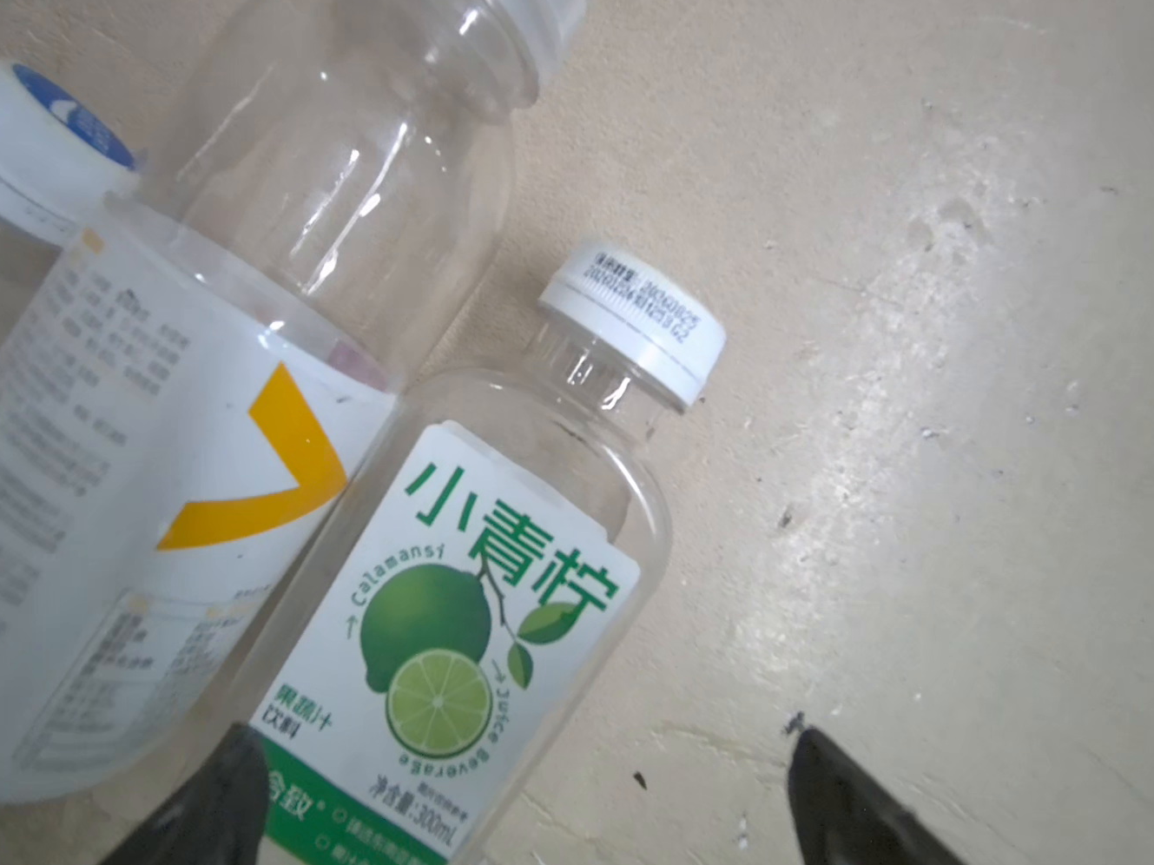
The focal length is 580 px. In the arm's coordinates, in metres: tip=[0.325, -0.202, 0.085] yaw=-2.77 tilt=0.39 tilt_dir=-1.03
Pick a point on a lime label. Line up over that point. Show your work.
Lime label: pixel (493, 606)
Spot straight below the gripper: (544, 668)
Offset right in the picture ≈ -0.010 m
Offset up in the picture ≈ 0.013 m
Picture right, in the arm's axes = (cos(yaw), sin(yaw)) = (cos(-2.77), sin(-2.77)) = (-0.932, -0.363)
Picture up, in the arm's axes = (-sin(yaw), cos(yaw)) = (0.363, -0.932)
Move = offset right · picture right + offset up · picture up = -0.010 · (-0.932, -0.363) + 0.013 · (0.363, -0.932) = (0.014, -0.008) m
Target = tip + move = (0.325, -0.202) + (0.014, -0.008) = (0.339, -0.210) m
Length of the move = √(0.014² + (-0.008)²) = 0.016 m
Lined up to begin with (within 0.02 m)? 0.016 < 0.02, so yes
